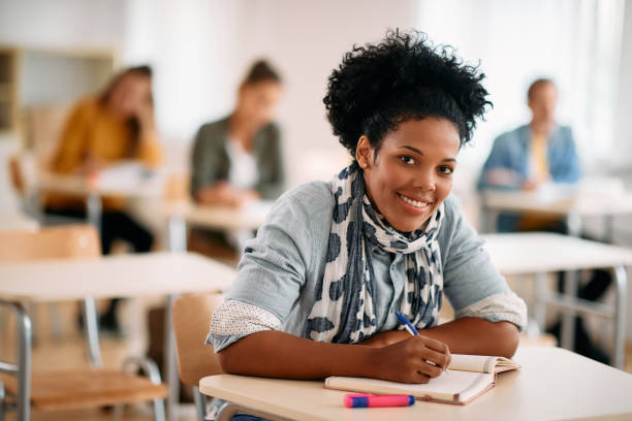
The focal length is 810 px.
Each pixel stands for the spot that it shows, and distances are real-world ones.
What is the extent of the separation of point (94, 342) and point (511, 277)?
3280 mm

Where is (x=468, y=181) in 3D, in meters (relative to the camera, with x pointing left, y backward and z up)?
(-1.07, -5.72, 0.21)

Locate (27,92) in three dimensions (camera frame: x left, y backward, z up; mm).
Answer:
(2673, -7508, 1095)

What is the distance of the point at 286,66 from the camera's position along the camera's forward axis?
679 centimetres

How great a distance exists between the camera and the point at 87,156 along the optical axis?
15.0 feet

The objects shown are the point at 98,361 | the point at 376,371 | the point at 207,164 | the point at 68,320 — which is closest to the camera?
the point at 376,371

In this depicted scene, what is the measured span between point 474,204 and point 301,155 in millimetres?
1570

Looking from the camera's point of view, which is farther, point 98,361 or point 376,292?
point 98,361

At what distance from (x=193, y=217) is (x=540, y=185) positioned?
5.51 feet

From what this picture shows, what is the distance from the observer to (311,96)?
22.0ft

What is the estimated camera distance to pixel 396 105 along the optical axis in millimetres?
1396

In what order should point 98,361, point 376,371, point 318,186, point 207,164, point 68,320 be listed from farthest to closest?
point 68,320, point 207,164, point 98,361, point 318,186, point 376,371

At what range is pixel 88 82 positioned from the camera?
7863mm

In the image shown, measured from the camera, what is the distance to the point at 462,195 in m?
5.31

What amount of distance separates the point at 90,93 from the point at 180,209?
4564 mm

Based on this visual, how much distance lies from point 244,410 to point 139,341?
3.20 metres

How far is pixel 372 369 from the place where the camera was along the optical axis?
125cm

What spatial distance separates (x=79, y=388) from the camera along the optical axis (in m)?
2.15

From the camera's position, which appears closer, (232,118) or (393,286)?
(393,286)

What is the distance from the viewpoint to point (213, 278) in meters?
2.30

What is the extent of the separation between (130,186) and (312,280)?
313 cm

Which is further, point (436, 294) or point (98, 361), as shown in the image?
point (98, 361)

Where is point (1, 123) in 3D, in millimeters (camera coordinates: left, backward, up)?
(2884, -7438, 800)
